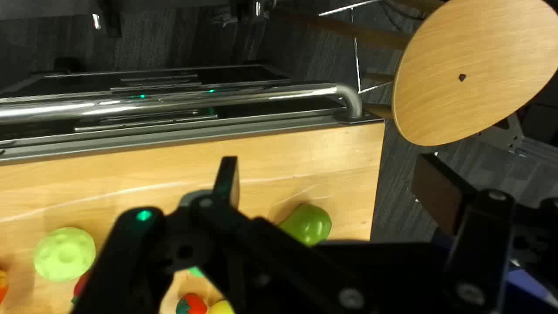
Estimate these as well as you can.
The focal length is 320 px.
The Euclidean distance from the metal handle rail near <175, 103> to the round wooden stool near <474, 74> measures 0.599 meters.
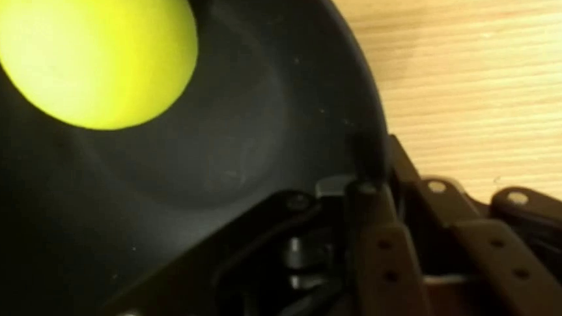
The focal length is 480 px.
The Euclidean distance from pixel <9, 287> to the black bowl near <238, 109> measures 0.106 meters.
